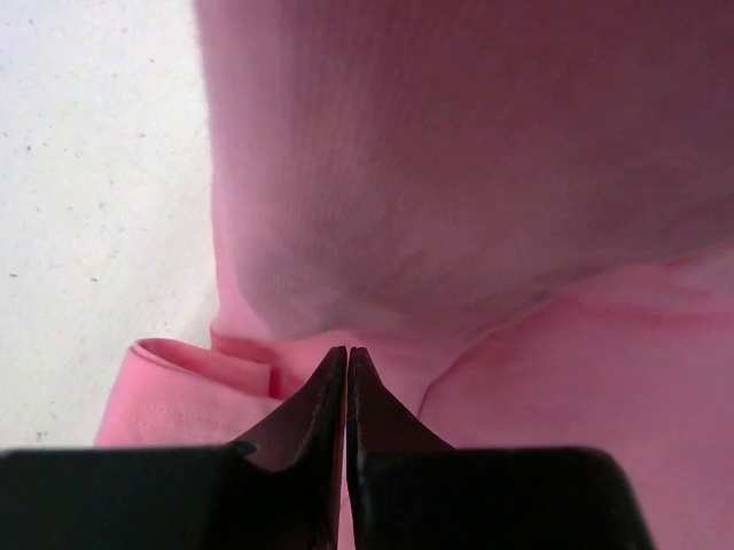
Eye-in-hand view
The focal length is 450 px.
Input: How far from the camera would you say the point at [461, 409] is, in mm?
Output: The camera is 189 mm from the point at [461, 409].
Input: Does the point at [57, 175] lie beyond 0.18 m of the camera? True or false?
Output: True
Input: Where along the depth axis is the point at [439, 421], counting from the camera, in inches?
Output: Estimated at 7.5 in.
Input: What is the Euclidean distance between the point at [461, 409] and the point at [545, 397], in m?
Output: It's about 0.035 m.
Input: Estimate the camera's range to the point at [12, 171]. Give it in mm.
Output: I'd estimate 253 mm.
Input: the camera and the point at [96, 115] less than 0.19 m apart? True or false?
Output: False
